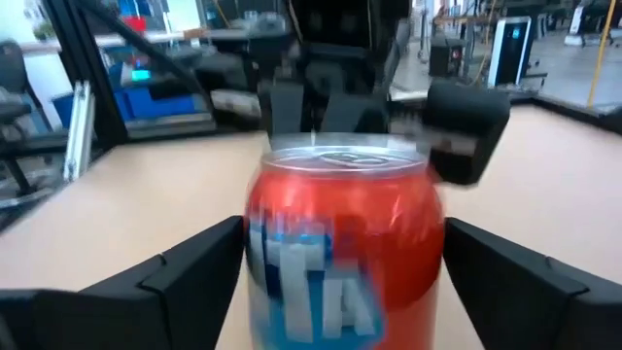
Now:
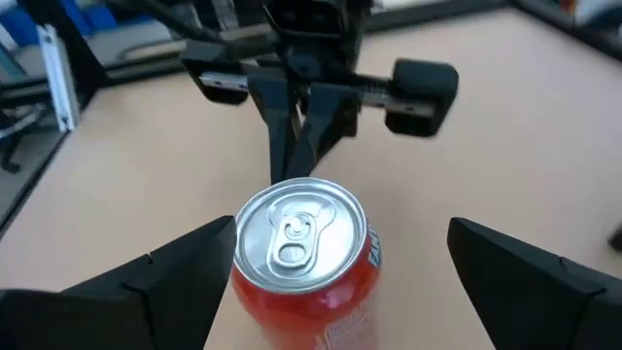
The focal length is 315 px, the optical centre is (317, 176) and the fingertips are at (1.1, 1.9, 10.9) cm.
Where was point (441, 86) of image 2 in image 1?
[489, 104]
